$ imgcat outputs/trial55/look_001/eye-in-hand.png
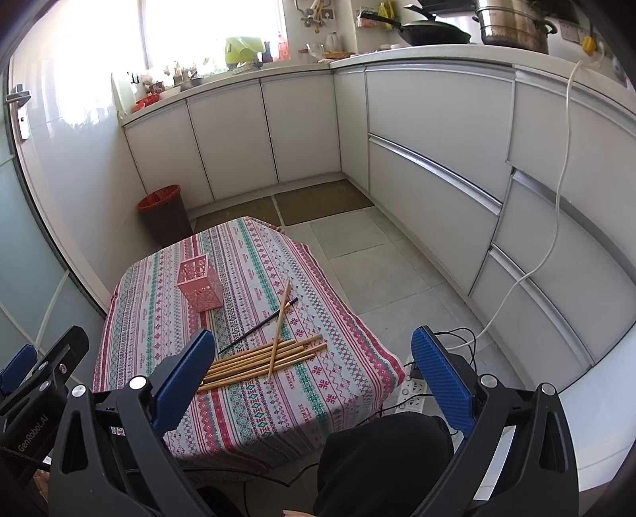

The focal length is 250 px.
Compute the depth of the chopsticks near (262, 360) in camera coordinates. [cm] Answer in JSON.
{"estimate_cm": 40.5}
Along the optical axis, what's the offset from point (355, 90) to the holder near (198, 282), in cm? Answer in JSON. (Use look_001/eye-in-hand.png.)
{"estimate_cm": -47.5}
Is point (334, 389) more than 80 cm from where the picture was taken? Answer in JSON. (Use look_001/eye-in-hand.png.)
{"estimate": false}
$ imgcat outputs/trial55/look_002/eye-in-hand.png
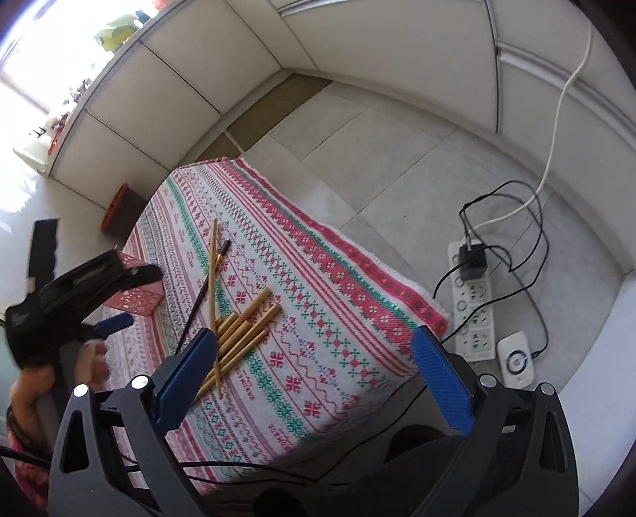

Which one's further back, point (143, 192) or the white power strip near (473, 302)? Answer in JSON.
{"estimate": "point (143, 192)"}
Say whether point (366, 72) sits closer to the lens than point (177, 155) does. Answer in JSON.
{"estimate": true}
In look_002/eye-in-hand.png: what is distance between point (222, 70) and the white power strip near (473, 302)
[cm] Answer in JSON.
{"estimate_cm": 131.0}
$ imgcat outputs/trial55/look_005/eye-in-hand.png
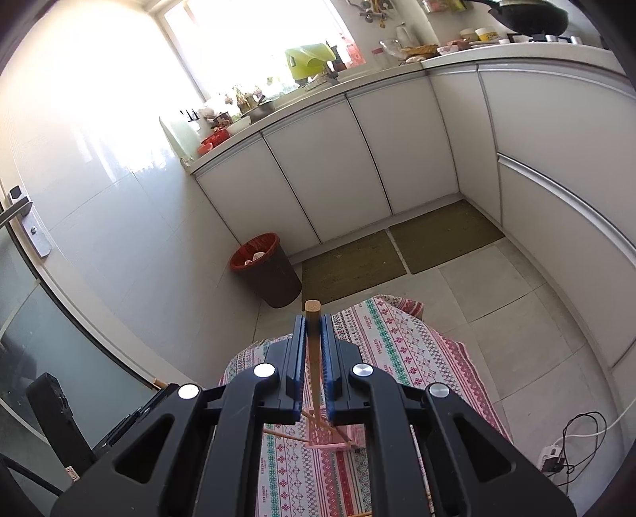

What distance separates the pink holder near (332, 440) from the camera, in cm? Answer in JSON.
{"estimate_cm": 31.7}
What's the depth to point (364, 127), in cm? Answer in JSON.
{"estimate_cm": 93.4}
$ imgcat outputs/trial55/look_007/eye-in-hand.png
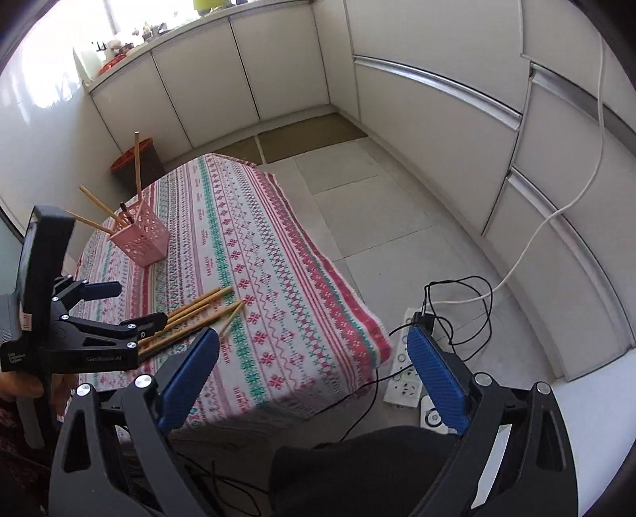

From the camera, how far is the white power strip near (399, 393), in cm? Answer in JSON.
{"estimate_cm": 40.3}
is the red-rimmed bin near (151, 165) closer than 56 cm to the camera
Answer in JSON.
{"estimate": false}
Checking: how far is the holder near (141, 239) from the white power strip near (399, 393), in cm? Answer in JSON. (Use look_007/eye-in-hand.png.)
{"estimate_cm": 54.7}
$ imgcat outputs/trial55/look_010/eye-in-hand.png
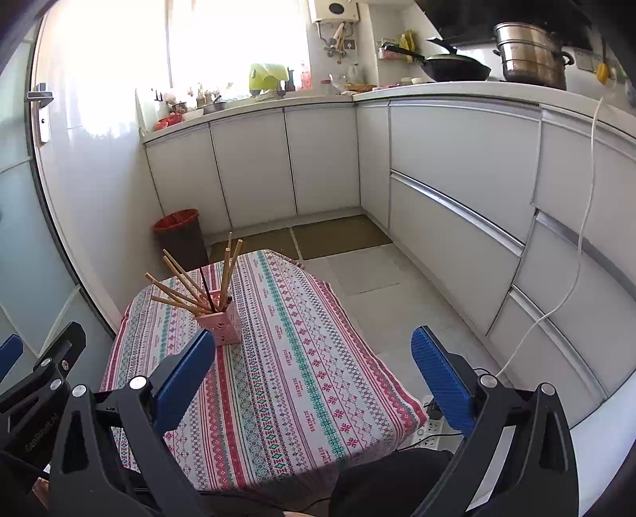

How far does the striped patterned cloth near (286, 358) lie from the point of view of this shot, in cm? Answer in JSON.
{"estimate_cm": 45.1}
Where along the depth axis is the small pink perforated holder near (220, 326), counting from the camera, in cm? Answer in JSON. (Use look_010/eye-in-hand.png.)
{"estimate_cm": 45.5}
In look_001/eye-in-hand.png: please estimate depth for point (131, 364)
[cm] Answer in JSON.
{"estimate_cm": 40.0}
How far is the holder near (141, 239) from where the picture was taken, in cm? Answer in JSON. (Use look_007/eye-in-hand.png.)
{"estimate_cm": 34.0}
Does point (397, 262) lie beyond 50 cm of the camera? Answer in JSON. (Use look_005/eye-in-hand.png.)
{"estimate": true}
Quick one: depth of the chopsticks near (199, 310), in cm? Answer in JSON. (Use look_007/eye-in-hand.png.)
{"estimate_cm": 31.0}
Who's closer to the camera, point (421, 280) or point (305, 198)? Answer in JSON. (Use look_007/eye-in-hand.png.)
{"estimate": "point (421, 280)"}
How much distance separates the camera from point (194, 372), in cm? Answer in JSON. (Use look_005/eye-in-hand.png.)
{"estimate_cm": 68.4}
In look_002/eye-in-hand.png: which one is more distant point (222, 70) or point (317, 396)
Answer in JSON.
{"estimate": "point (222, 70)"}
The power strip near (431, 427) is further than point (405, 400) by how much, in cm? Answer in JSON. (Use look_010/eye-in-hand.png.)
{"estimate_cm": 10.9}
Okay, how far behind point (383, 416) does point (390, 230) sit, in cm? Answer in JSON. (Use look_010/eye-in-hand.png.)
{"estimate_cm": 85.1}
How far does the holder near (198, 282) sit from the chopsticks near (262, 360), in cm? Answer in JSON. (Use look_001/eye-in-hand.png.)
{"estimate_cm": 19.7}
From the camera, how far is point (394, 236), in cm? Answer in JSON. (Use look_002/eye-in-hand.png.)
{"estimate_cm": 48.1}
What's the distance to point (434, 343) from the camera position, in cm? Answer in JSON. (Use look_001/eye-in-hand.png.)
{"estimate_cm": 9.1}
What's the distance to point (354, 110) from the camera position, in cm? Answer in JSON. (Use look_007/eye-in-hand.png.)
{"estimate_cm": 93.5}
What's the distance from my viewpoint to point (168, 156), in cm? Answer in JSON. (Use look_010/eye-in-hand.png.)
{"estimate_cm": 108.0}
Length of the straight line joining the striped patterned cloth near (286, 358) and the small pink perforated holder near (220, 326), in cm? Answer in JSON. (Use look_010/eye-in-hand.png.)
{"estimate_cm": 14.5}
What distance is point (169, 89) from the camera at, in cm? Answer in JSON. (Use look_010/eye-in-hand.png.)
{"estimate_cm": 123.8}
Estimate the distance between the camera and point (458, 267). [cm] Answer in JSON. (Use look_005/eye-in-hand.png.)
{"estimate_cm": 87.0}
